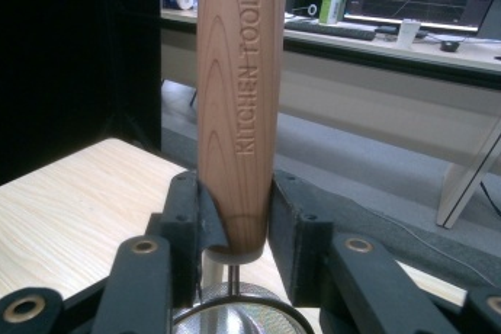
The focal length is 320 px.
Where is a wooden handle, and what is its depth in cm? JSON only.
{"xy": [240, 23], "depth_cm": 8.0}
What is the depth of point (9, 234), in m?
0.493
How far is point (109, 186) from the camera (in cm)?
60.4
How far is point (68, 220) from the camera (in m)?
0.526
